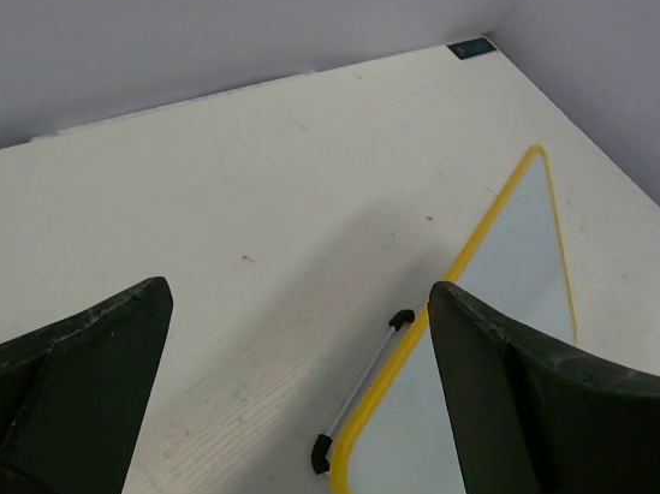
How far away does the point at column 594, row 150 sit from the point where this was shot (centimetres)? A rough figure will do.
71 cm.

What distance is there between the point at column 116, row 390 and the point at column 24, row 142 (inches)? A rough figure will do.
14 in.

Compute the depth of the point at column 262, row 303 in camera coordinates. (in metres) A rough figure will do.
0.38 m.

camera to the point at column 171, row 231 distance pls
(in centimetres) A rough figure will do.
38 cm.

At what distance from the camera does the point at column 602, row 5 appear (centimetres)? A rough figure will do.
69 cm.

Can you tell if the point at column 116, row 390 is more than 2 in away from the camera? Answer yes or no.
Yes.

